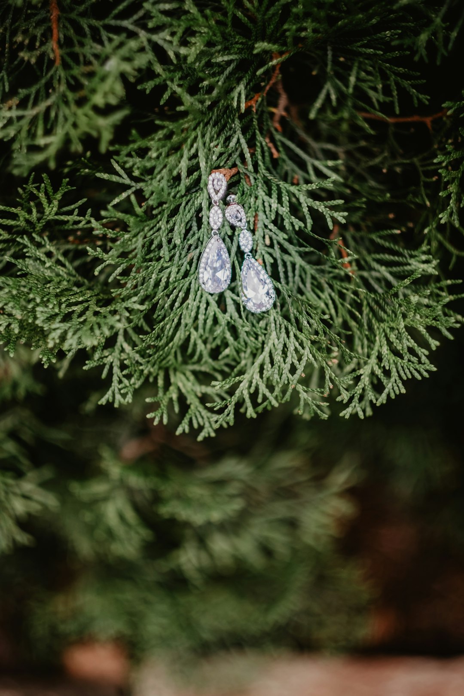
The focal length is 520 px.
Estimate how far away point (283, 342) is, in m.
0.17
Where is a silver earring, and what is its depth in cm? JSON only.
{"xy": [250, 268], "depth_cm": 15.8}
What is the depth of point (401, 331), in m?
0.17
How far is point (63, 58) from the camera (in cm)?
16.3
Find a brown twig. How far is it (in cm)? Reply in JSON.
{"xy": [405, 118], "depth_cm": 19.0}
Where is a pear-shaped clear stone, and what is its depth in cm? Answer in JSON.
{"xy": [215, 267], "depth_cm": 15.5}
